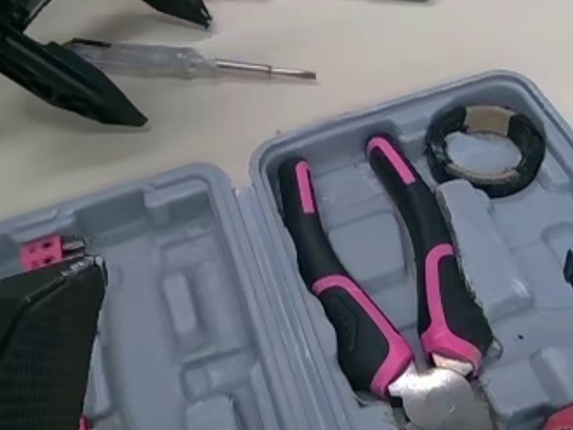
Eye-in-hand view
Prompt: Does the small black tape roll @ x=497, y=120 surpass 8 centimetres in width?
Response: No.

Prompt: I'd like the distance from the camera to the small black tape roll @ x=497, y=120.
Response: Approximately 27.5 centimetres.

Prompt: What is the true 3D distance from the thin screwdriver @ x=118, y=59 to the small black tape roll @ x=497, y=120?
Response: Approximately 18.4 centimetres.

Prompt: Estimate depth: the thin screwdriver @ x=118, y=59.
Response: Approximately 34.1 centimetres.

